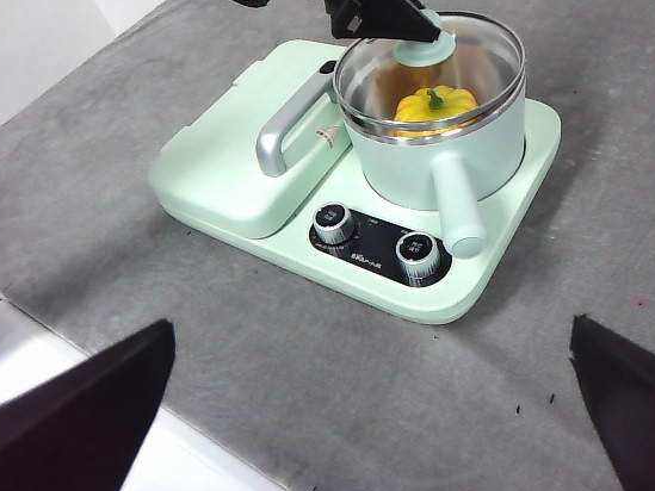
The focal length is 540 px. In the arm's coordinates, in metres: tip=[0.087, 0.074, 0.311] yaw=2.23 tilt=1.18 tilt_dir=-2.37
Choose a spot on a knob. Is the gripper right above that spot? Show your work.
Knob: pixel (334, 223)
Going straight down, the gripper lands: below the picture
Offset right in the picture ≈ -0.091 m
Offset up in the picture ≈ 0.249 m
Picture right, in the arm's axes = (cos(yaw), sin(yaw)) = (cos(2.23), sin(2.23)) = (-0.612, 0.790)
Picture up, in the arm's axes = (-sin(yaw), cos(yaw)) = (-0.790, -0.612)
Move = offset right · picture right + offset up · picture up = -0.091 · (-0.612, 0.790) + 0.249 · (-0.790, -0.612) = (-0.141, -0.224) m
New position = tip + move = (0.087, 0.074) + (-0.141, -0.224) = (-0.054, -0.150) m
Distance to move = √((-0.141)² + (-0.224)²) = 0.265 m
Lined up (within 0.02 m)? 0.265 ≥ 0.02, so no
